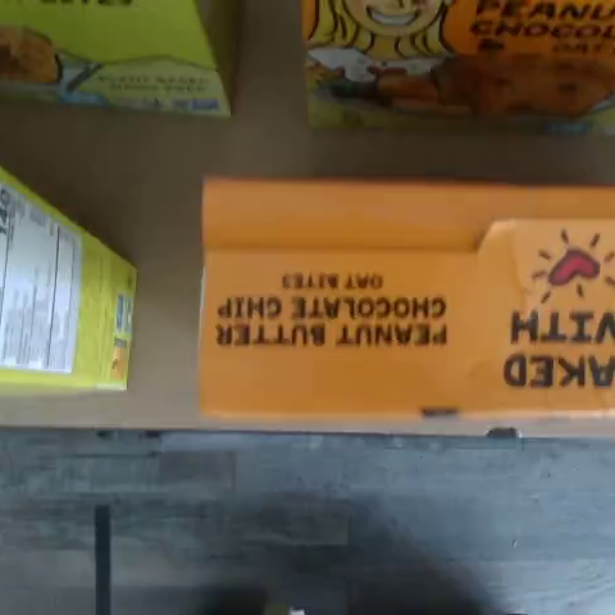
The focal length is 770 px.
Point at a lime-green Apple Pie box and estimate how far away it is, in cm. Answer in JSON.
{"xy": [30, 277], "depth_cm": 19.6}
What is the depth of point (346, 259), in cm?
15.7
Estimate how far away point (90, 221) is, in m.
0.302
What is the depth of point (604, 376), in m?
0.160
